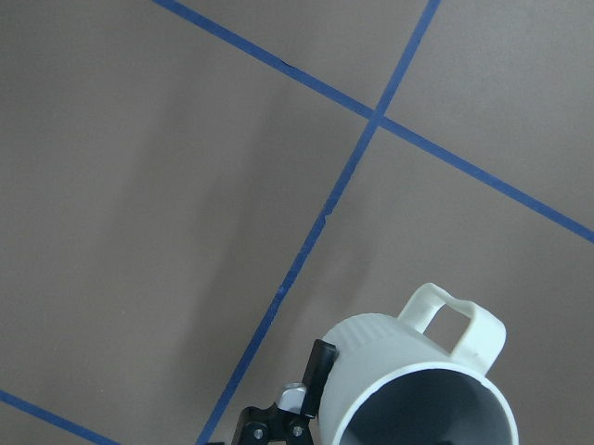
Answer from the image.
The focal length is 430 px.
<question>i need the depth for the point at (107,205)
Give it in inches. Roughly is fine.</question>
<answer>16 inches</answer>
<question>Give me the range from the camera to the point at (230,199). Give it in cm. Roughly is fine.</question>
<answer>40 centimeters</answer>
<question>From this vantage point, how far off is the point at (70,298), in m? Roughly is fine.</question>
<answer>0.40 meters</answer>
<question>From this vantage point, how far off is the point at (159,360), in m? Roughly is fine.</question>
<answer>0.41 meters</answer>
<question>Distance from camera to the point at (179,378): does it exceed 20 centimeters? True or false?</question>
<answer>True</answer>
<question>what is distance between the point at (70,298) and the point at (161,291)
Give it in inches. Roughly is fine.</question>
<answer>3 inches</answer>
